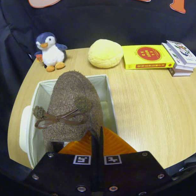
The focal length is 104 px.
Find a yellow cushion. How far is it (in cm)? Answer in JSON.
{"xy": [105, 53], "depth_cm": 42.1}
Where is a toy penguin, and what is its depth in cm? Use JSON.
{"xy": [49, 51], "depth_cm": 44.4}
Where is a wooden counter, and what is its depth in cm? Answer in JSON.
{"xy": [162, 106], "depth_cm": 35.1}
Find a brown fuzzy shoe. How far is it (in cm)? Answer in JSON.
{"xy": [69, 106], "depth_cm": 12.5}
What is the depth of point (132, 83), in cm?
43.7
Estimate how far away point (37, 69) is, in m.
0.539
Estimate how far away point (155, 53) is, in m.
0.474
